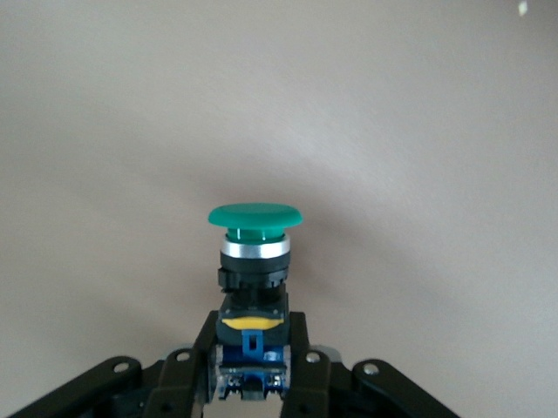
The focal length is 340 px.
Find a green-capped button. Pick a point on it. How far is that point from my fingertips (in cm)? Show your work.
Where the fingertips would meet: at (259, 333), depth ≈ 16.4 cm
Green-capped button: at (253, 222), depth ≈ 13.2 cm
Ahead = object depth - fingertip depth = 13.2 - 16.4 = -3.2 cm
Right of the fingertips ≈ 0.0 cm
Down from the fingertips ≈ -5.5 cm
Straight-line distance = √(ahead² + right² + down²) = √((-3.2)² + 0.0² + (-5.5)²) = 6.4 cm
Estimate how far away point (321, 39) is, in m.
0.253
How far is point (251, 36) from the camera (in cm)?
25.6
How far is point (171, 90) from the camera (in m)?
0.265
